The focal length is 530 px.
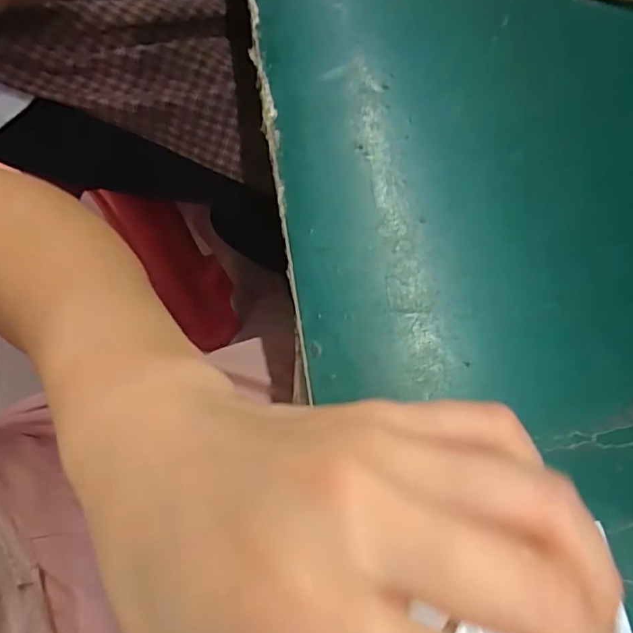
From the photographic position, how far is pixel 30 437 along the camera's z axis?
1.214ft

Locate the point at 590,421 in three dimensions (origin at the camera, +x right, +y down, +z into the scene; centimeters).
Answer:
(12.5, 4.8, 22.5)

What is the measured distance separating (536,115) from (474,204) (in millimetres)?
73

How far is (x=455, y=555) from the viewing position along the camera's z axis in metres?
0.093

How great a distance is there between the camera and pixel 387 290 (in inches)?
10.43

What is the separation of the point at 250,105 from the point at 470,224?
397mm

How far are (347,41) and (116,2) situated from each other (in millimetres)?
366

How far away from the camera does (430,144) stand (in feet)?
0.996

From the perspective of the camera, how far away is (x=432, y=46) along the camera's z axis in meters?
0.339

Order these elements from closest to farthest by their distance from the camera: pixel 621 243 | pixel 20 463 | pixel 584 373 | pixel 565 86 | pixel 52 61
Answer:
pixel 584 373 < pixel 621 243 < pixel 565 86 < pixel 20 463 < pixel 52 61

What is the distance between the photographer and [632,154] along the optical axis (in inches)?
11.28

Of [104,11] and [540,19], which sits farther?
[104,11]

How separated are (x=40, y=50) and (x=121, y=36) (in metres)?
0.081

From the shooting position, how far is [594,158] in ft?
0.947

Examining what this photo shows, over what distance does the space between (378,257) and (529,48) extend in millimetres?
176

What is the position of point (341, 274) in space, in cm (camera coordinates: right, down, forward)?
(1.4, -2.0, 27.4)

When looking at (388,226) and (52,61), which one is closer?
(388,226)

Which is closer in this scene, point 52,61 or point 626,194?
point 626,194

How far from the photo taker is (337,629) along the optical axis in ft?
0.280

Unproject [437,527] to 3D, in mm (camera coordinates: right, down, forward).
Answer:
(24, 41, 97)

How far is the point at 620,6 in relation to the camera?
0.332 metres

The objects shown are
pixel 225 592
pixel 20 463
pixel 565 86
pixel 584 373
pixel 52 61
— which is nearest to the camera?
pixel 225 592
